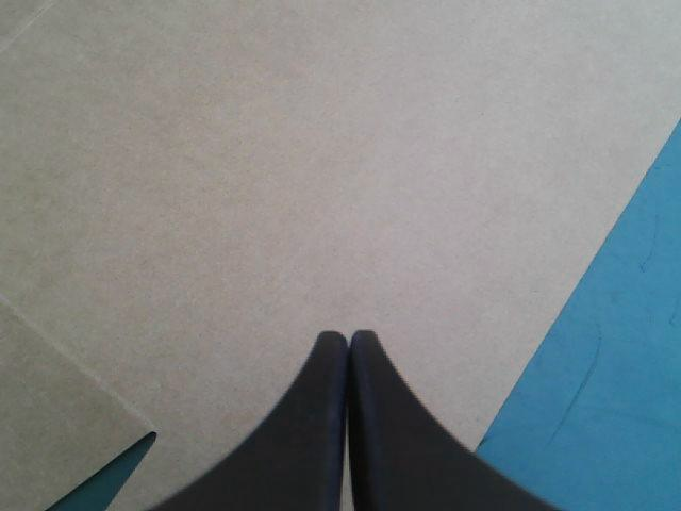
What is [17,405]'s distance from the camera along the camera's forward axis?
0.203 meters

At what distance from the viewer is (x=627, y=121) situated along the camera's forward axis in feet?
0.782

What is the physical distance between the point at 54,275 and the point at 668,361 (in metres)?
0.248

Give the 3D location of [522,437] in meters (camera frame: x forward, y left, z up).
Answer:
(0.197, -0.068, -0.077)

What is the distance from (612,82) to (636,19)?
0.039 metres

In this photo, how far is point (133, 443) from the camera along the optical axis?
0.198 metres

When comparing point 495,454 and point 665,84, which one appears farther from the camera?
point 665,84

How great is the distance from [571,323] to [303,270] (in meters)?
0.109

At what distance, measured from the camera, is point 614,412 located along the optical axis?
20.0 cm

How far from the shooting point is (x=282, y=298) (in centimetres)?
21.5

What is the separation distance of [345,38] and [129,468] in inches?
8.10

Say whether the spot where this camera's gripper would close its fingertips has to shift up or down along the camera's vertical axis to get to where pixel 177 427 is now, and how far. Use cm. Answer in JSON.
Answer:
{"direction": "down", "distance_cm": 4.2}

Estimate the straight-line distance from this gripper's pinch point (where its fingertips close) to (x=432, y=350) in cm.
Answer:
9.3

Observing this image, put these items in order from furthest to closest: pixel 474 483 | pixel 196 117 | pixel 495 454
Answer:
pixel 196 117 > pixel 495 454 > pixel 474 483

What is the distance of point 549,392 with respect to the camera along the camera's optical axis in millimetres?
202

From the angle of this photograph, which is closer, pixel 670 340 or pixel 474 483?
pixel 474 483

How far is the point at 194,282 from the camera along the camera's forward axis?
21.7 cm

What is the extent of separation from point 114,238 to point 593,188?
0.675 feet

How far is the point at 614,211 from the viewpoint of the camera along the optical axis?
22.5cm

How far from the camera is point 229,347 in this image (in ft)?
0.686

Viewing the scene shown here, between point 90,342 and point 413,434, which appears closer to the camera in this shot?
point 413,434

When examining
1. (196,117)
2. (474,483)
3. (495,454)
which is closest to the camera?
(474,483)

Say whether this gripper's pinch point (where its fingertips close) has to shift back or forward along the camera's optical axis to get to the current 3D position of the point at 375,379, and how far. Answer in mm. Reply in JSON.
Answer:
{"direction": "back", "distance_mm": 28}

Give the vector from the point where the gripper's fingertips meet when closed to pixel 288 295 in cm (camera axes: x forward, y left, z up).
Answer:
(9.3, 2.2, 0.6)

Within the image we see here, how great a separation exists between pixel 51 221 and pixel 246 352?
102 millimetres

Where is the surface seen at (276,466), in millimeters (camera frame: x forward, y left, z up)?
(69, 8, -31)

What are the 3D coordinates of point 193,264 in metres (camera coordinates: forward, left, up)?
(0.220, 0.061, -0.014)
